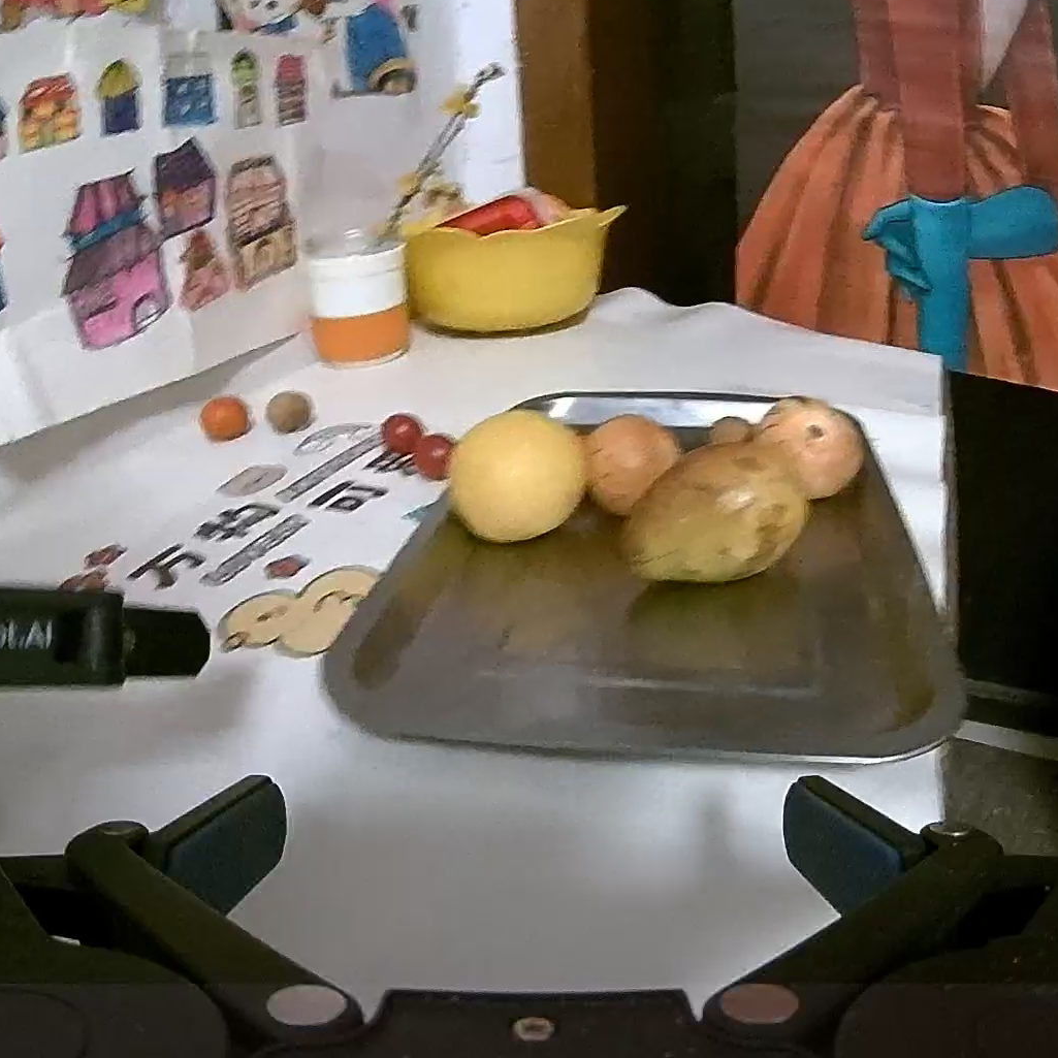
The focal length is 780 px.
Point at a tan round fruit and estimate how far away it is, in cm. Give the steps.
Pixel: (516, 470)
Edge pixels: (448, 476), (585, 476)
Size in the image = 585 - 448 = 137 px
Actual size ≈ 5.7 cm
Depth = focal length · actual size / size in the image = 780 · 5.7 / 137 = 32.5 cm
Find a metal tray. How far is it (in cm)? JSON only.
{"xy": [539, 647], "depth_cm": 27.0}
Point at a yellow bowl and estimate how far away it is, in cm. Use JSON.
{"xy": [511, 279], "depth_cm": 58.9}
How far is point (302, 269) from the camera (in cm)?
57.5
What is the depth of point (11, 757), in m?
0.228
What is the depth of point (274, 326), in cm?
56.2
